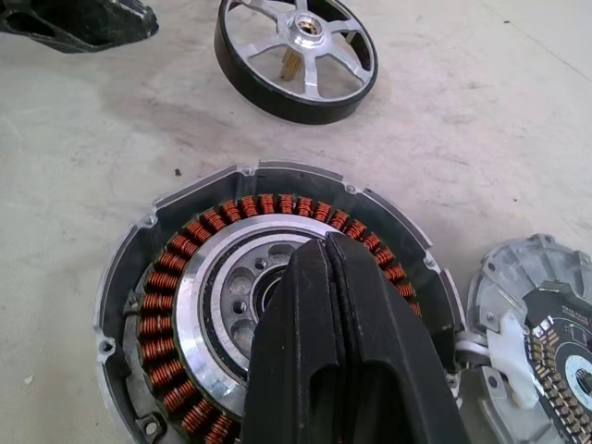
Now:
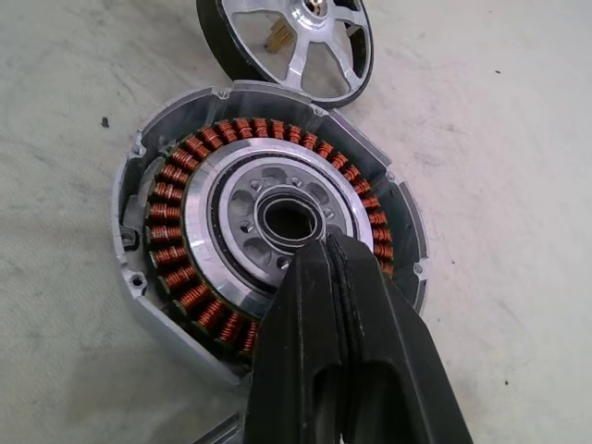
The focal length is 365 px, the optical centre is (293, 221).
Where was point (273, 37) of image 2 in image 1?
[286, 67]
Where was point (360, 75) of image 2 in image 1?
[368, 69]
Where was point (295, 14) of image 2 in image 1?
[297, 41]
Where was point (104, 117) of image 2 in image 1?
[176, 169]
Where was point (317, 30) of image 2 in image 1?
[319, 46]
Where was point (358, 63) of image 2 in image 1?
[364, 61]
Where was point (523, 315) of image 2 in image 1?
out of view
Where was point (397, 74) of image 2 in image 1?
[405, 58]
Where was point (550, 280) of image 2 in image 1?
out of view
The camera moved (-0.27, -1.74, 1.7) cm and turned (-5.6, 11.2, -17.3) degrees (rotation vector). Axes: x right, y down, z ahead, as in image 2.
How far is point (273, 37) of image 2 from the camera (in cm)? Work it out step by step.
Match in image 1: (286, 67)
Lens distortion: small
Without the rotation = (286, 67) rotated by (5.6, -11.2, 17.3) degrees = (268, 16)
Parallax in y = 16 - 37 = -21 px
Pixels from centre = 16 - 221 = -205 px
Depth = (focal length * move down - pixels from centre * move ahead) / parallax = (365 * (-1.74) - (-205) * 1.7) / (-21) = (-635.1 - (-348.5)) / (-21) = -286.6 / (-21) = 13.6 cm
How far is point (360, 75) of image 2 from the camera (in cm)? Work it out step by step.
Match in image 1: (368, 69)
Lens distortion: small
Without the rotation = (368, 69) rotated by (5.6, -11.2, 17.3) degrees = (346, 51)
Parallax in y = 51 - 75 = -24 px
Pixels from centre = 51 - 221 = -170 px
Depth = (focal length * move down - pixels from centre * move ahead) / parallax = (365 * (-1.74) - (-170) * 1.7) / (-24) = (-635.1 - (-289)) / (-24) = -346.1 / (-24) = 14.4 cm
